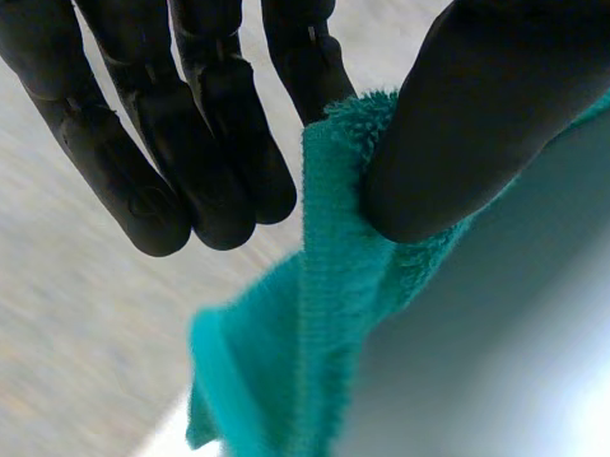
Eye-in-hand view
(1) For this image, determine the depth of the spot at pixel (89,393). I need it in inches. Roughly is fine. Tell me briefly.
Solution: The spot at pixel (89,393) appears at a camera distance of 22 inches.
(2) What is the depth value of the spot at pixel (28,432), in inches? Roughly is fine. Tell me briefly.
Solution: The spot at pixel (28,432) has a depth from the camera of 21 inches.
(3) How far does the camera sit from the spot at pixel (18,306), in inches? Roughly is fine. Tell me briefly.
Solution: From the viewpoint of this photo, the spot at pixel (18,306) is 21 inches away.
